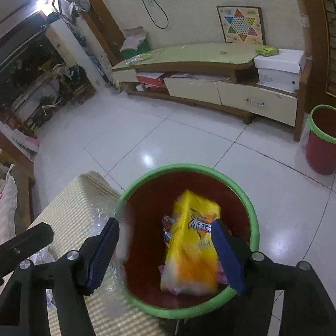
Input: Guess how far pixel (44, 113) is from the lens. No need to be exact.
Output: ~3.36 m
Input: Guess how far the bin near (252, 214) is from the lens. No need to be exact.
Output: ~0.21 m
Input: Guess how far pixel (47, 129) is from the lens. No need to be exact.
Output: ~2.88 m
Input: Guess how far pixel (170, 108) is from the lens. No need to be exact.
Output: ~1.37 m
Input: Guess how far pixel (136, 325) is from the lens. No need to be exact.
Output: ~0.18 m
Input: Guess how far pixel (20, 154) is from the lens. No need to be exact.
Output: ~1.77 m
